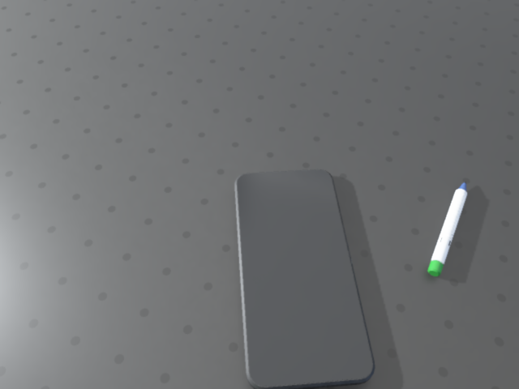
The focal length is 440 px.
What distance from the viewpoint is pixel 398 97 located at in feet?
1.323

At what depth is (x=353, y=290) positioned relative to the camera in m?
0.284

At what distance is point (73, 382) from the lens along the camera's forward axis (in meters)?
0.257

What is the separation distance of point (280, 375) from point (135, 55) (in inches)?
13.03

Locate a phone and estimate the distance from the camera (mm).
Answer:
(298, 284), 286 mm

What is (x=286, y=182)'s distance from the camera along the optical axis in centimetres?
33.4

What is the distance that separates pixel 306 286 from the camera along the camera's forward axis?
285mm

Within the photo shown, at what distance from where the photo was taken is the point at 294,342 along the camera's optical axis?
0.264 metres

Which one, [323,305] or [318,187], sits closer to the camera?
[323,305]

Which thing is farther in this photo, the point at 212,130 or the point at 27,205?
the point at 212,130

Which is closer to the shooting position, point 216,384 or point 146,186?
point 216,384

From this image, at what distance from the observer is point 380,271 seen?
30.1 cm

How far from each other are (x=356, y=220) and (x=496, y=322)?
11.1cm

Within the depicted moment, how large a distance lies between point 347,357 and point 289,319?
40 millimetres

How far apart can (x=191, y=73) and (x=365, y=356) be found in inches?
11.58

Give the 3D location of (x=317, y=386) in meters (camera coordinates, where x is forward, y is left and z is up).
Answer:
(0.252, -0.033, -0.111)

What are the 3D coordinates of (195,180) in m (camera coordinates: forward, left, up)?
(0.345, 0.050, 0.011)

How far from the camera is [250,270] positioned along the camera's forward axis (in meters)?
0.292
